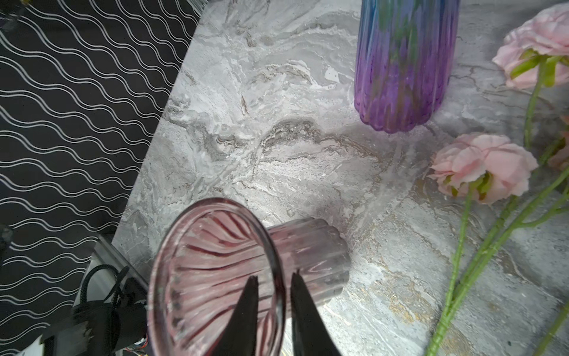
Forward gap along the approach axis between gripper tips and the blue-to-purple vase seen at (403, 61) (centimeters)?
15.9
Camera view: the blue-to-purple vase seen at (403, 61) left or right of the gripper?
right
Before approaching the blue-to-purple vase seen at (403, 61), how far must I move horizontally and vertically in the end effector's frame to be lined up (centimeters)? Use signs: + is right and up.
12.3, 9.3
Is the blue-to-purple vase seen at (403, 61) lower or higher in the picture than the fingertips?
higher
